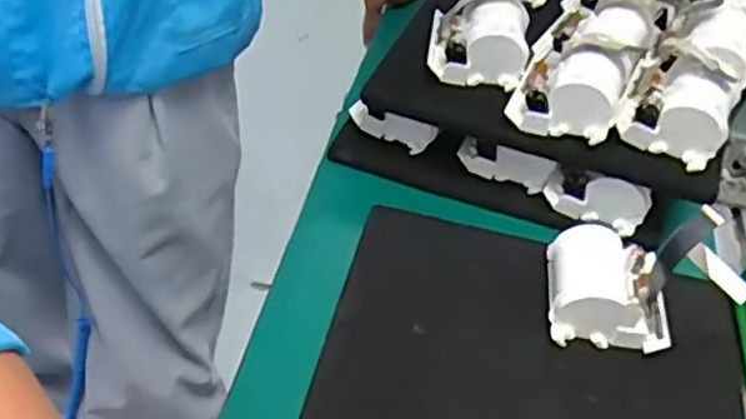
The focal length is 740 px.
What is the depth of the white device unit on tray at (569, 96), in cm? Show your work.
Edge pixels: (509, 101), (620, 100)
Real size ≈ 7.8 cm
Apparent size = sqrt((620 - 509)^2 + (101 - 100)^2) = 111 px
Distance = focal length * real size / apparent size = 740 * 7.8 / 111 = 52.0 cm
